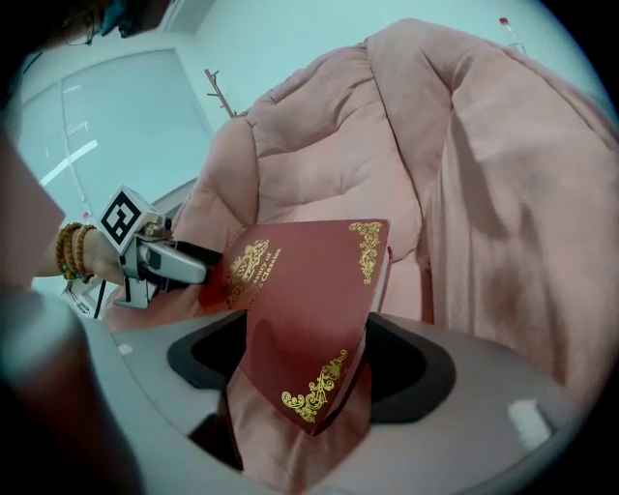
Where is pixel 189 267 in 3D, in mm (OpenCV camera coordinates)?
(-134, 27, 138)

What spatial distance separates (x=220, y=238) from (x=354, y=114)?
402 mm

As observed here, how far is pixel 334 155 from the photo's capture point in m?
0.270

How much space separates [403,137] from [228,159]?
0.421 meters

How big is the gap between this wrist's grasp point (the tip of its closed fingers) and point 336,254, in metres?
0.053

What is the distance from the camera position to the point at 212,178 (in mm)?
341

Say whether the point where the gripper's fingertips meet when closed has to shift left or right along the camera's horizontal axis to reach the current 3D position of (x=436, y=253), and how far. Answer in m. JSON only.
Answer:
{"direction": "right", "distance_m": 0.140}

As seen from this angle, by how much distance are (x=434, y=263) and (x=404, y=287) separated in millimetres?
53

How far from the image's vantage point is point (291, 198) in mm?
338

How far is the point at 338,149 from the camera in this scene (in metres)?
0.264

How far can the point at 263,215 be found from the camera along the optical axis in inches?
14.46

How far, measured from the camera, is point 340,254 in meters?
0.098

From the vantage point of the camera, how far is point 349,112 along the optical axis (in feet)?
0.770

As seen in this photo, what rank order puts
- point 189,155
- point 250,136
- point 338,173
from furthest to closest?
point 189,155 → point 250,136 → point 338,173

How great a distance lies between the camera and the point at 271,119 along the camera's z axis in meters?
0.313

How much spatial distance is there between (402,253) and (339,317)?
0.172 metres

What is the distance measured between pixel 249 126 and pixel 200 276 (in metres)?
0.478

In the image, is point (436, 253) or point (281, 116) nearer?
point (436, 253)

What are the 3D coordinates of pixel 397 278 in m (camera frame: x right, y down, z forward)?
(0.121, 0.048, 0.179)

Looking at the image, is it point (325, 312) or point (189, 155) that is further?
point (189, 155)

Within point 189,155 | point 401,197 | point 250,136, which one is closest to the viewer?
point 401,197

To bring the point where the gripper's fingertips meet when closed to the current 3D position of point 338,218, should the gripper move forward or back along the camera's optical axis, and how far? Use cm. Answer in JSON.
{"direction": "forward", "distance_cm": 16.2}

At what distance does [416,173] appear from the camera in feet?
0.549

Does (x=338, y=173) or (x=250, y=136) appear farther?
(x=250, y=136)

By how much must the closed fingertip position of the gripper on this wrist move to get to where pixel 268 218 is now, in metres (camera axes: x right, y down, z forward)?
(-0.093, -0.115, 0.253)

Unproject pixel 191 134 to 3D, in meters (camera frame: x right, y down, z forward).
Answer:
(-0.972, -0.912, 0.858)

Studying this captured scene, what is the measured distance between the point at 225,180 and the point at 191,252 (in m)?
0.225
